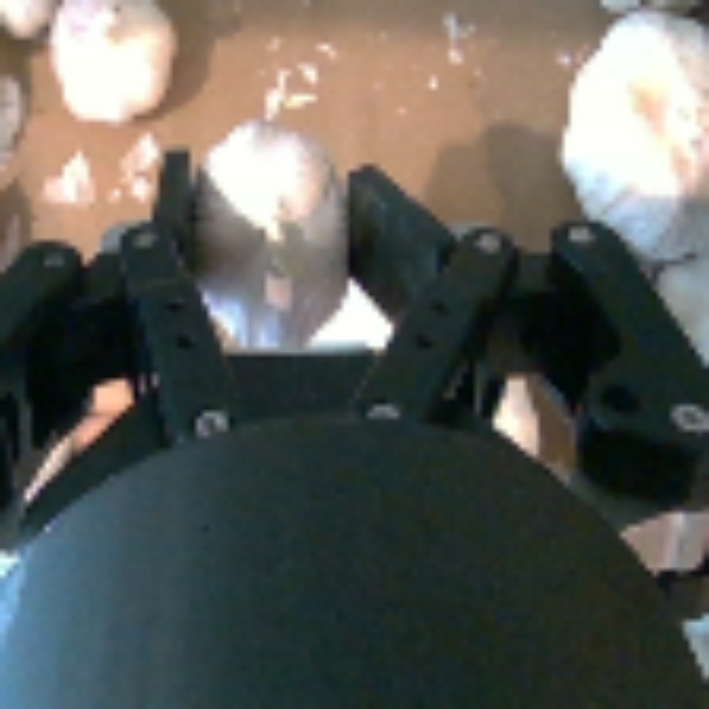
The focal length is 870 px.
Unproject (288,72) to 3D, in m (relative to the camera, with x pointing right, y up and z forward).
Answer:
(-0.023, 0.072, 0.289)

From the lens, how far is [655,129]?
0.262m

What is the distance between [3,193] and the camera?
279mm

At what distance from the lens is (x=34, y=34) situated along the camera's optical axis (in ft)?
0.924

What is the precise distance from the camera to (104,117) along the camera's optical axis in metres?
0.272

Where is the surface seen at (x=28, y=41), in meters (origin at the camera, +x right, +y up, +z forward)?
(-0.114, 0.082, 0.285)

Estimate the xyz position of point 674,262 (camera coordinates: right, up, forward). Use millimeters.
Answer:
(96, 22, 277)

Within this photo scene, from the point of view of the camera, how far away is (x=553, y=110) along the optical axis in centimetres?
29.2

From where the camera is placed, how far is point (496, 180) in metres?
0.290

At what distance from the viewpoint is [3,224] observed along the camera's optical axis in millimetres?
278

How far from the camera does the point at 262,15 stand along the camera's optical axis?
11.44 inches

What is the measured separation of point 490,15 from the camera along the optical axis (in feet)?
0.967
